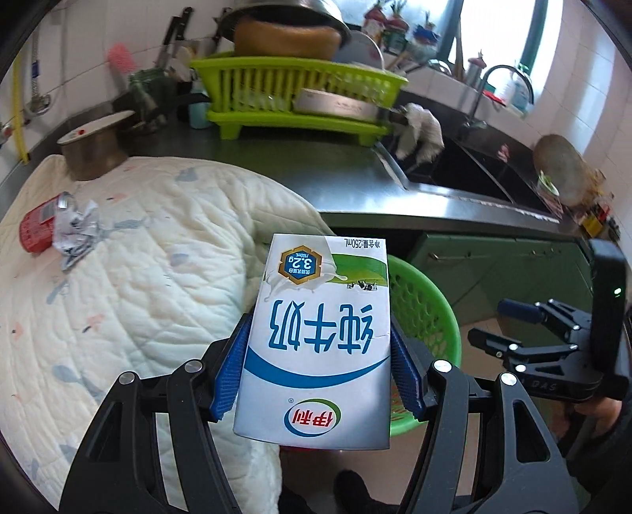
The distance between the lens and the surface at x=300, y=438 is 2.9in.
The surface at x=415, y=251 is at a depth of 17.8in.
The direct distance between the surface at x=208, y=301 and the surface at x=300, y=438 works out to 6.7in.
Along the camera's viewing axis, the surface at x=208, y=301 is 8.3in out.
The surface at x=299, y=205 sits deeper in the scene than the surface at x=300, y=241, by 7.6in.
